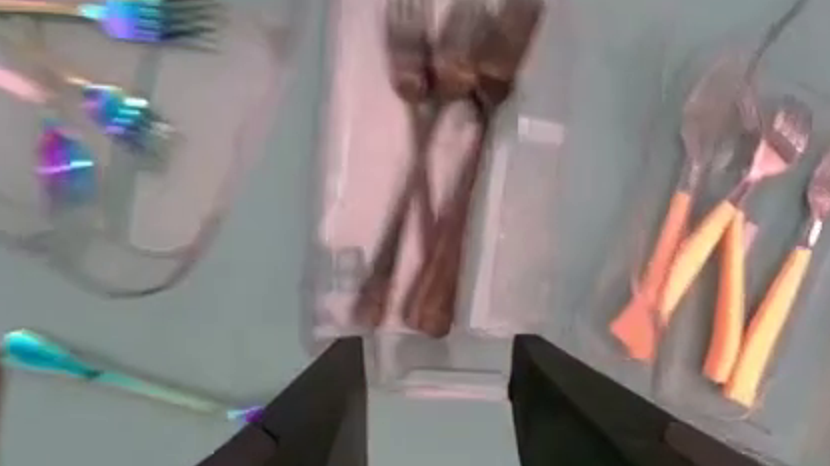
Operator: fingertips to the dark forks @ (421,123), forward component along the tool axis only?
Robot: 30.2 cm.
